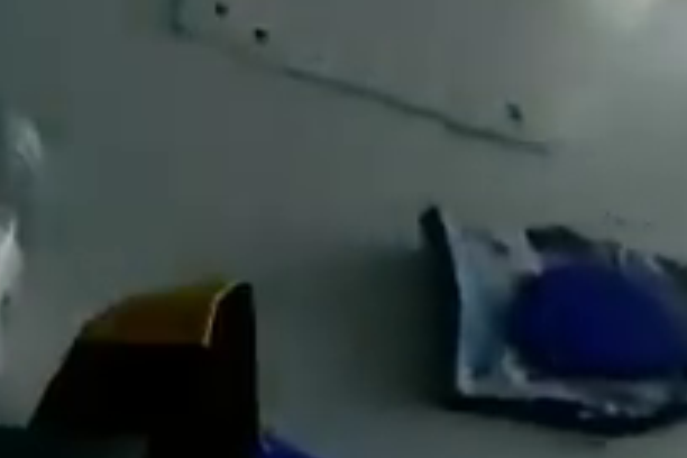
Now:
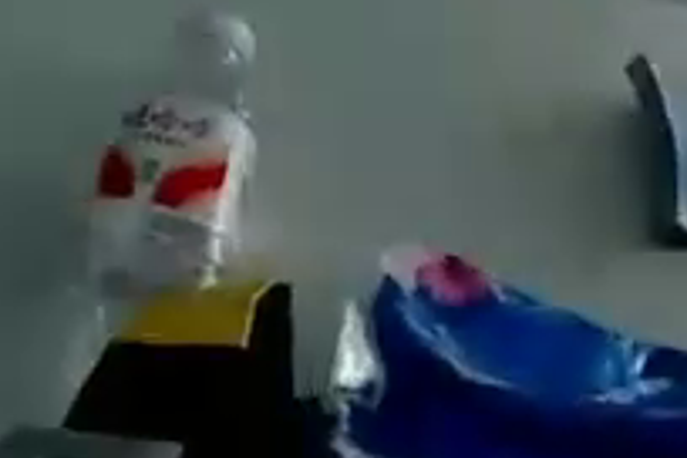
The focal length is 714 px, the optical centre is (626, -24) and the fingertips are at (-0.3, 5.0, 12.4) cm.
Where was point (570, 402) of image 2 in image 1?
out of view
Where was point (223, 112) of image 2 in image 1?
out of view
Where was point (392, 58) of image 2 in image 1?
[182, 179]
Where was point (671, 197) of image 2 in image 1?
[451, 358]
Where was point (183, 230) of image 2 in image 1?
out of view
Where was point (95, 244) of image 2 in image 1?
out of view
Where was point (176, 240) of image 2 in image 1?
out of view
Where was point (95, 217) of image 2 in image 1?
out of view
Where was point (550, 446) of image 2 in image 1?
out of view
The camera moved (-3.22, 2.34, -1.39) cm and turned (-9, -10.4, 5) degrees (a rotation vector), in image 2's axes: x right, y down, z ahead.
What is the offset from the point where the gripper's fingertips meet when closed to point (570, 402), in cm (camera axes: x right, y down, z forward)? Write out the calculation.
Match in image 1: out of view, so can't triangulate
Estimated depth ~ 19.7 cm
Right of the camera ~ -1.8 cm
Down from the camera ~ 13.5 cm
Offset = (right, down, depth) - fingertips = (-1.8, 13.5, 19.7) - (-0.3, 5.0, 12.4) = (-1.5, 8.5, 7.3) cm
Between the fingers? no
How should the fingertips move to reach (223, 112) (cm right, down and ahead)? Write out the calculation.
Match in image 1: out of view, so can't triangulate
Estimated depth ~ 21.0 cm
Right of the camera ~ -13.6 cm
Down from the camera ~ 4.6 cm
Offset = (right, down, depth) - fingertips = (-13.6, 4.6, 21.0) - (-0.3, 5.0, 12.4) = (-13.3, -0.4, 8.6) cm
Between the fingers? no
